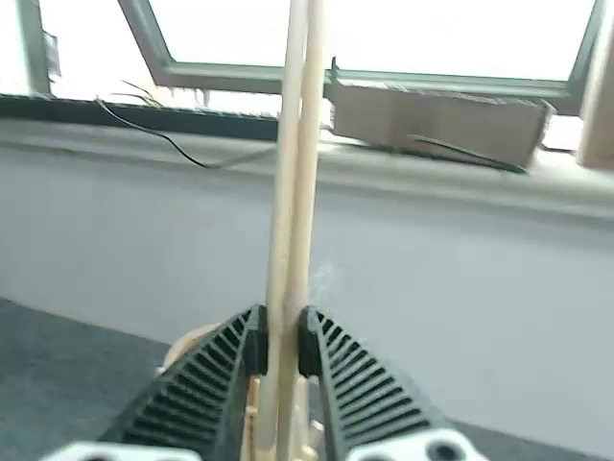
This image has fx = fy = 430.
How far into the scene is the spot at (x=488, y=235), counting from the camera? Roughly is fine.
About 42 cm.
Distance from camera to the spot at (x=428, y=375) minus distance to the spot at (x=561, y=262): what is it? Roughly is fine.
About 8 cm.
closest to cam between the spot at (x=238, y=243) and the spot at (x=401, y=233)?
The spot at (x=401, y=233).
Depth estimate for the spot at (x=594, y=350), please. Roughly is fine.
About 41 cm.
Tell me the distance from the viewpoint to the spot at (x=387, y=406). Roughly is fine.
About 9 cm.
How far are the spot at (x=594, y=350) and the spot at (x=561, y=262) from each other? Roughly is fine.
About 9 cm.
